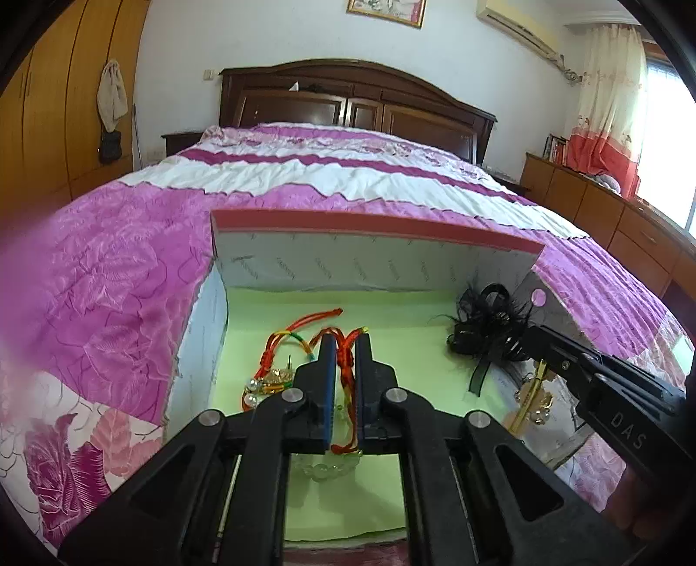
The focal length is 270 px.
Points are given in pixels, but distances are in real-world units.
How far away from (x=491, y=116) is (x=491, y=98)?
0.552ft

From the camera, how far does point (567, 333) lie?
0.564 ft

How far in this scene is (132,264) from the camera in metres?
0.20

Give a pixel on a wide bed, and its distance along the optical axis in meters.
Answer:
(304, 183), 0.465 meters

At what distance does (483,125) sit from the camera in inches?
64.15

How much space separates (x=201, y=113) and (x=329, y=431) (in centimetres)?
218.6

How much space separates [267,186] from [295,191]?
0.09m

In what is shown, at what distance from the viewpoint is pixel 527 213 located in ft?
2.29

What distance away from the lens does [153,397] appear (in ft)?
0.39

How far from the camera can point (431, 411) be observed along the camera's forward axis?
6.9 centimetres

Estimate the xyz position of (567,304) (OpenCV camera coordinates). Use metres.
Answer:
(0.297, 0.034, 0.261)

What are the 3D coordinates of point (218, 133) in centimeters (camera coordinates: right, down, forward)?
(-62.2, -72.3, 108.7)

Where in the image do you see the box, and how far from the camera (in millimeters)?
(373, 227), 169 millimeters

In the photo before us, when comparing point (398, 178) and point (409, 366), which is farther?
point (398, 178)

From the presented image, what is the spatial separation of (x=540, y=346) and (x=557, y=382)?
99mm

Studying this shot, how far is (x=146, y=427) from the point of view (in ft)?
0.33

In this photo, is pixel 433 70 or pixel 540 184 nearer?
pixel 433 70

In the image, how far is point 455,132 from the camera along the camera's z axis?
1614 millimetres

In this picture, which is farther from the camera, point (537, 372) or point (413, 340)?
point (413, 340)
